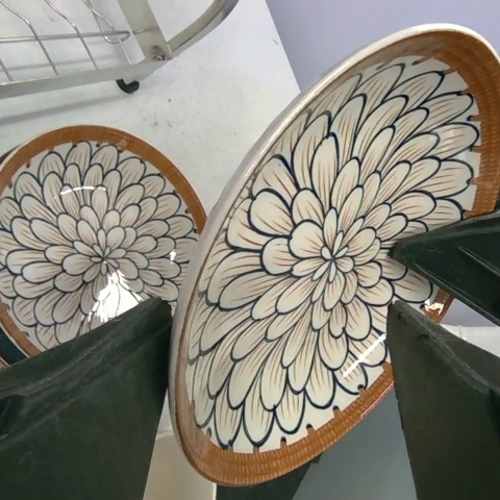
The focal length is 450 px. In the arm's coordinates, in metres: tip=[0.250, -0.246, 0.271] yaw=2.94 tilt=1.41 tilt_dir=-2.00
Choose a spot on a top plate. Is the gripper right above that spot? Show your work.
Top plate: at (374, 166)
Going straight down, the gripper lands at: (214, 319)
Error right in the image ≈ 0.043 m
Error up in the image ≈ 0.073 m
Image right, in the arm's axes = (cos(yaw), sin(yaw)) = (cos(2.94), sin(2.94)) = (-0.980, 0.200)
Image up, in the arm's axes = (-sin(yaw), cos(yaw)) = (-0.200, -0.980)
Move = error right × image right + error up × image up = 0.043 × (-0.980, 0.200) + 0.073 × (-0.200, -0.980) = (-0.057, -0.063) m
New position = tip + move = (0.250, -0.246) + (-0.057, -0.063) = (0.193, -0.309) m
Distance to move = √((-0.057)² + (-0.063)²) = 0.085 m
Lined up (within 0.02 m)? 0.085 ≥ 0.02, so no
